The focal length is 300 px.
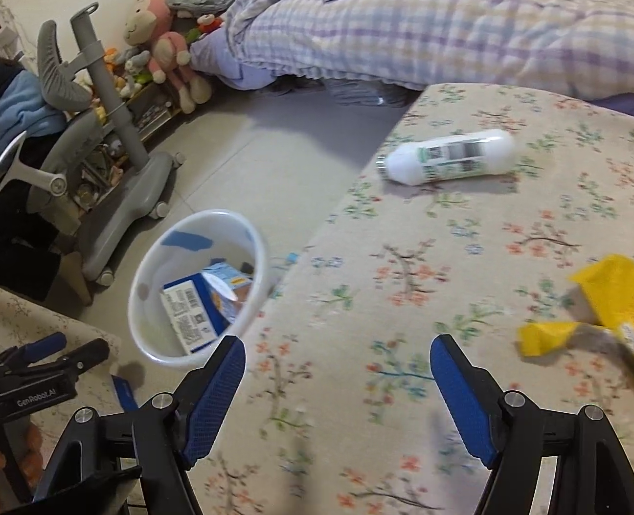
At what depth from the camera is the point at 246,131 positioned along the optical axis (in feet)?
3.56

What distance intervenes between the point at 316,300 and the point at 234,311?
0.13 metres

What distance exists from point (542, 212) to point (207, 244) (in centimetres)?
37.7

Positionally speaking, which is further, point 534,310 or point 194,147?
point 194,147

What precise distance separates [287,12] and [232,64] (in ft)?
1.44

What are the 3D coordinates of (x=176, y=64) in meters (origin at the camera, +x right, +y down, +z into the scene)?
(-0.694, -0.927, 1.125)

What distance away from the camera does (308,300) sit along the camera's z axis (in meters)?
0.23

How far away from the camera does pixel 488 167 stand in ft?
0.66

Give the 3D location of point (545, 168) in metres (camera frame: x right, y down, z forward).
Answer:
(0.197, -0.079, 0.200)

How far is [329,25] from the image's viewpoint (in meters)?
0.51

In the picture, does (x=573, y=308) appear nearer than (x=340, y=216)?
Yes

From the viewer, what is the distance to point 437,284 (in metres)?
0.19

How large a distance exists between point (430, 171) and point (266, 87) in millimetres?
1212

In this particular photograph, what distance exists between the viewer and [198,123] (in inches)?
53.26

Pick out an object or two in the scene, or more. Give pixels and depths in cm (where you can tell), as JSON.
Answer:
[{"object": "crumpled yellow wrapper", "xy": [630, 317]}, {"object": "box", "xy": [189, 312], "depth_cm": 33.8}, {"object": "bin", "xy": [150, 269], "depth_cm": 34.2}, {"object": "bottle", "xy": [449, 157], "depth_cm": 20.8}]

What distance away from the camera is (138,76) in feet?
3.72

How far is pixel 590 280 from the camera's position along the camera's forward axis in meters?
0.13

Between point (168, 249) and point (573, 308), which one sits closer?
point (573, 308)
